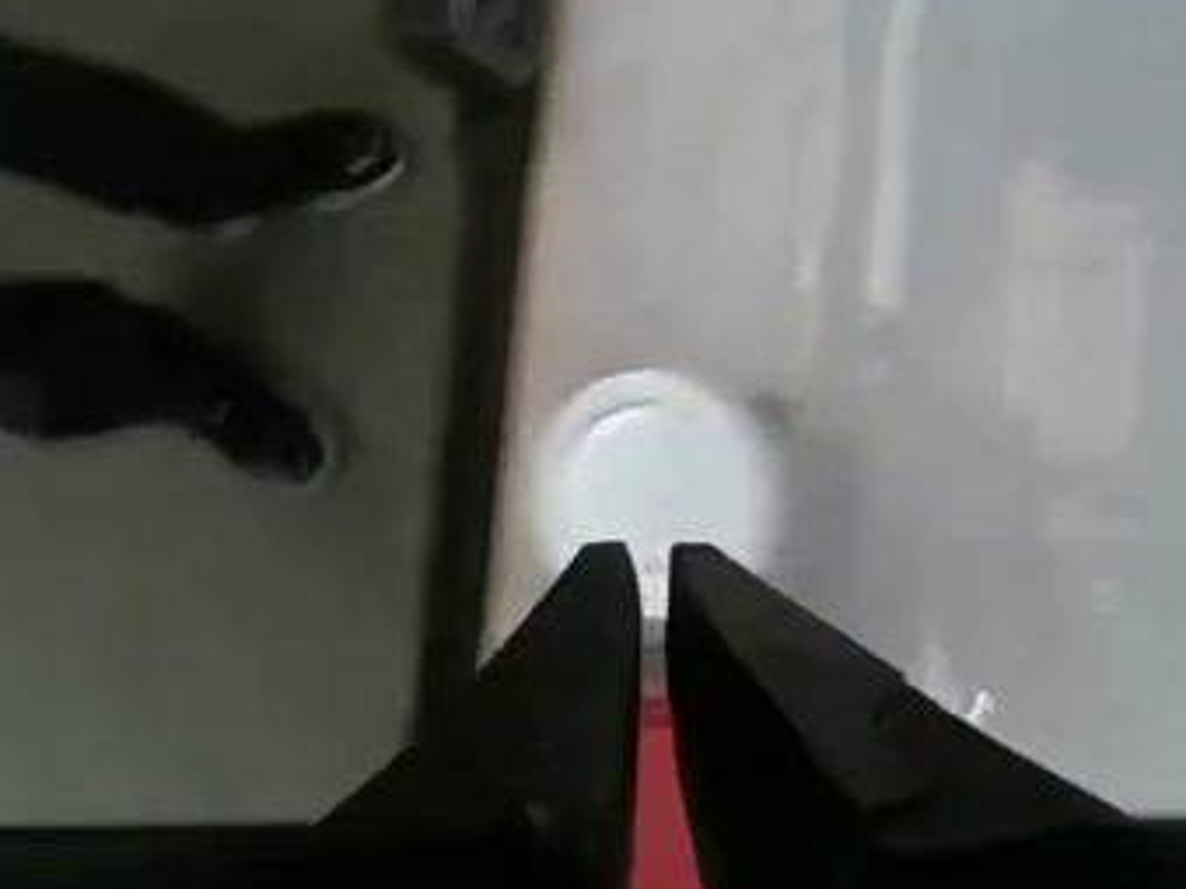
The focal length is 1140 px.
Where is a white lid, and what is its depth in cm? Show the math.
Location: (652, 449)
Endpoints: (540, 495), (771, 495)
Span in the image = 771 - 540 = 231 px
True span ≈ 4.2 cm
Distance from the camera = focal length × true span / span in the image = 1140 × 4.2 / 231 = 20.7 cm
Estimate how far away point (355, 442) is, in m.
1.247
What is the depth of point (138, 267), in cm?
134.7
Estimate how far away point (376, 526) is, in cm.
123.5
